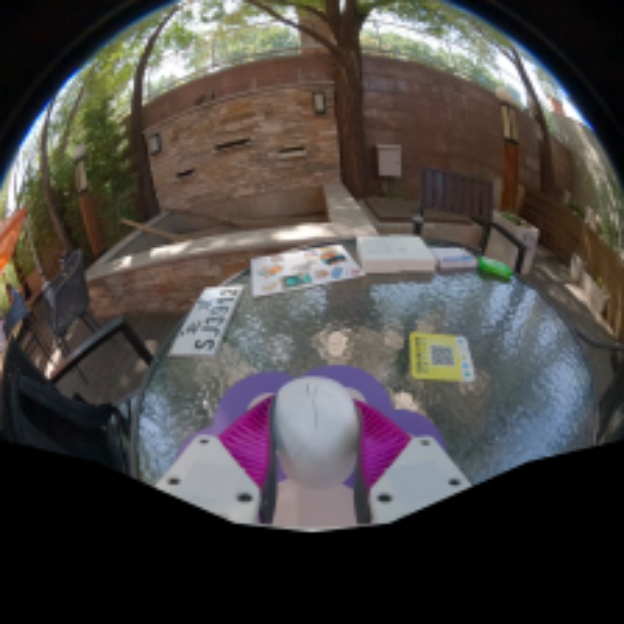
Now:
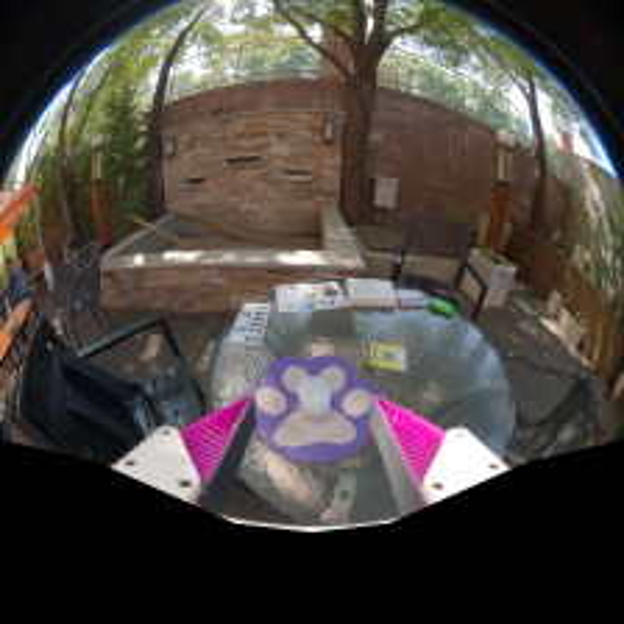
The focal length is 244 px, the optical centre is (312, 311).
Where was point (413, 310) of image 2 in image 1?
[457, 275]
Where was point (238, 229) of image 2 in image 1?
[236, 217]
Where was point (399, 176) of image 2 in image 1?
[402, 143]
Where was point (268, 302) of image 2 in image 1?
[240, 283]
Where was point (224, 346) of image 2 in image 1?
[164, 359]
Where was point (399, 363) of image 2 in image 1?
[462, 367]
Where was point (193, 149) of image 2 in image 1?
[178, 141]
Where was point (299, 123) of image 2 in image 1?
[286, 99]
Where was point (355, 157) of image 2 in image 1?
[351, 125]
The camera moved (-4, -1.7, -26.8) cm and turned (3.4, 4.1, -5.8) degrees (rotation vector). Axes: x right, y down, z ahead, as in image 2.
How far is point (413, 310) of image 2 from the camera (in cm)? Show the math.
Same point in image 1: (457, 275)
Lens distortion: too large to triangulate
Estimated depth ≈ 72.8 cm
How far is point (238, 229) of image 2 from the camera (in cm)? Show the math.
Same point in image 1: (236, 217)
Lens distortion: too large to triangulate
Estimated depth ≈ 330.9 cm
